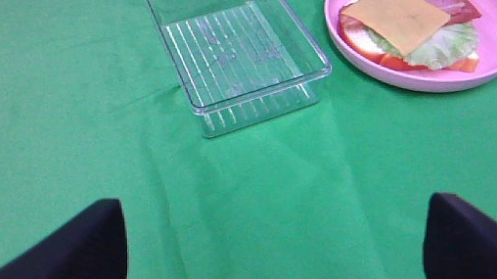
fingertip approach distance the thin yellow cheese slice @ (394, 12) (centimetres): 41
the thin yellow cheese slice @ (394, 12) side-to-side offset from the jaws (centimetres; positive means right): 13
